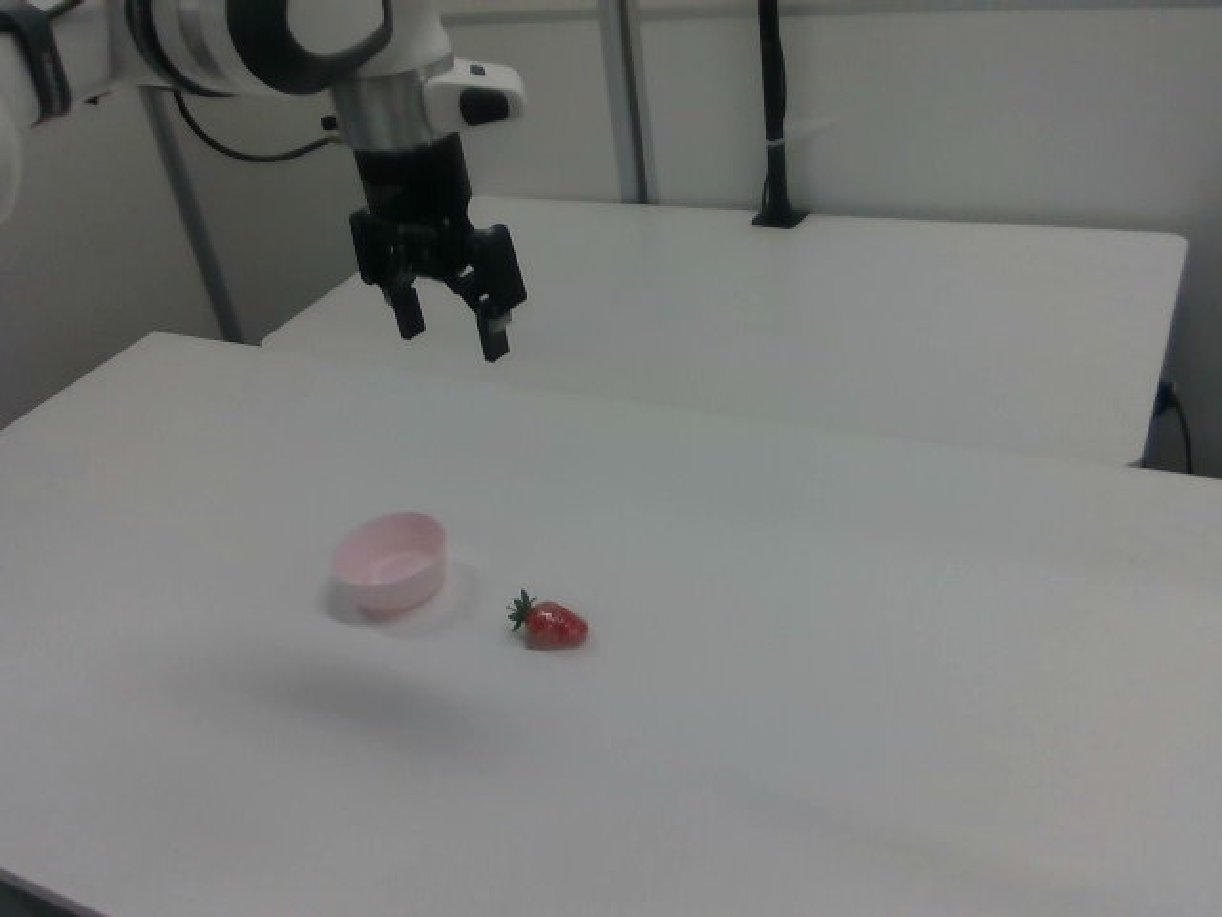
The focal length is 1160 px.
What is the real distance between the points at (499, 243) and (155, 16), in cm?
25.7
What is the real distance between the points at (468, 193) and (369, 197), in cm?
7.0
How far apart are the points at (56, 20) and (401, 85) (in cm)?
20.4
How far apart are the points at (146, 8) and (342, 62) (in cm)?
12.1
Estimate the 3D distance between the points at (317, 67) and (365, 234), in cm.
20.6
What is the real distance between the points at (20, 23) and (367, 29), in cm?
19.3
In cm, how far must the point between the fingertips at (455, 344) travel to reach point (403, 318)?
4.8
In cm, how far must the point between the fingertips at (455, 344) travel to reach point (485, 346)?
5.0
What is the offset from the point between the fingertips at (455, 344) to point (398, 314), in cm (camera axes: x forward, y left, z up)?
0.6, 4.6, 2.5
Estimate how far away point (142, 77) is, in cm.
73.0
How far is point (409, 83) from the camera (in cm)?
75.8
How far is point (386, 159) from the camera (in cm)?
79.9
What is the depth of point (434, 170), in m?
0.798
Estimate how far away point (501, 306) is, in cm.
82.8
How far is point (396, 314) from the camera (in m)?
0.913
